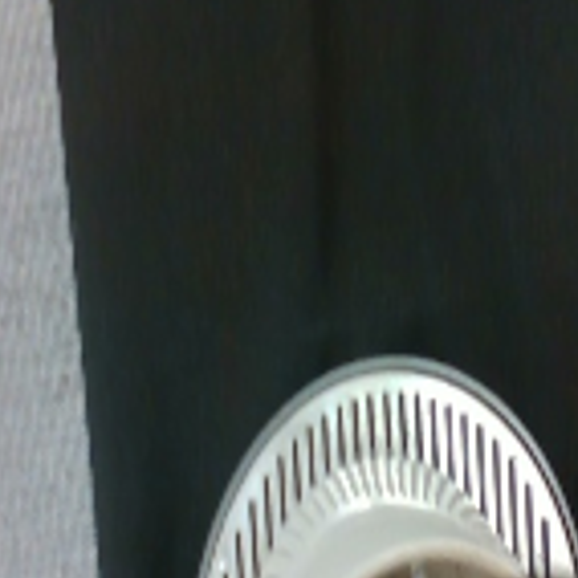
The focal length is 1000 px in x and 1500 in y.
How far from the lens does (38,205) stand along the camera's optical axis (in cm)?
37.8

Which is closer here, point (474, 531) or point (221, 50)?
point (474, 531)

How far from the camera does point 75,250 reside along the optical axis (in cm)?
37.9

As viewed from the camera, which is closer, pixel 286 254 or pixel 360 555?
pixel 360 555

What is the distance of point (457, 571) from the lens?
0.913 ft

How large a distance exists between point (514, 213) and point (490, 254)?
1.4 centimetres

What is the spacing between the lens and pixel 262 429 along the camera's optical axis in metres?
0.383

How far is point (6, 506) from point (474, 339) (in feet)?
0.603

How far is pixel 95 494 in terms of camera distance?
0.381 meters

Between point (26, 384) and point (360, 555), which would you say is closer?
point (360, 555)

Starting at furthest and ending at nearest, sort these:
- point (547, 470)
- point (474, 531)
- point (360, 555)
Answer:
point (547, 470)
point (474, 531)
point (360, 555)

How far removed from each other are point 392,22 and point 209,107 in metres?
0.073

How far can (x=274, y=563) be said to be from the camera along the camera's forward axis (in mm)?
353

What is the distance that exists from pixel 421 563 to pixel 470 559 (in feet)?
0.045

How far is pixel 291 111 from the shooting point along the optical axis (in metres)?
0.381

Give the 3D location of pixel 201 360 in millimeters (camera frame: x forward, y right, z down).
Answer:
(382, -33, 18)

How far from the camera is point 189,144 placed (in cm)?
37.9

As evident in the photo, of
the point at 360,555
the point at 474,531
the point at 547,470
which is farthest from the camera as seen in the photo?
the point at 547,470

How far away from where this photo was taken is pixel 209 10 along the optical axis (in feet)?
1.242

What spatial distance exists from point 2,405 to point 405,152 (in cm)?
16.5

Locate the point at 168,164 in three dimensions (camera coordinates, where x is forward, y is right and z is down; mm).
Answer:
(379, -45, -31)

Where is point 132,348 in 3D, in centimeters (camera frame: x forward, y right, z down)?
(38.0, -5.9, 1.5)

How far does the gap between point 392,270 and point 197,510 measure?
0.319 feet
